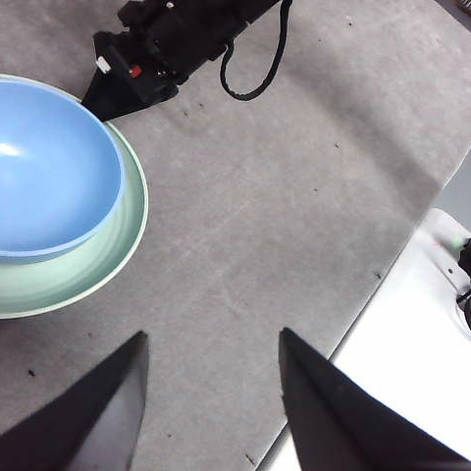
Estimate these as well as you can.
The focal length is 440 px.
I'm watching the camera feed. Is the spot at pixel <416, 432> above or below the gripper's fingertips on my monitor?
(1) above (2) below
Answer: (2)
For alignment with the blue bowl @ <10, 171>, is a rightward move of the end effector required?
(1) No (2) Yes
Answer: (1)
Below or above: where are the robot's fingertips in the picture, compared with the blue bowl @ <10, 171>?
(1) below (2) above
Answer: (1)
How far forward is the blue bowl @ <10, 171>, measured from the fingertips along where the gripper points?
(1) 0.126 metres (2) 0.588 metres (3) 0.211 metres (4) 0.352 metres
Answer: (3)
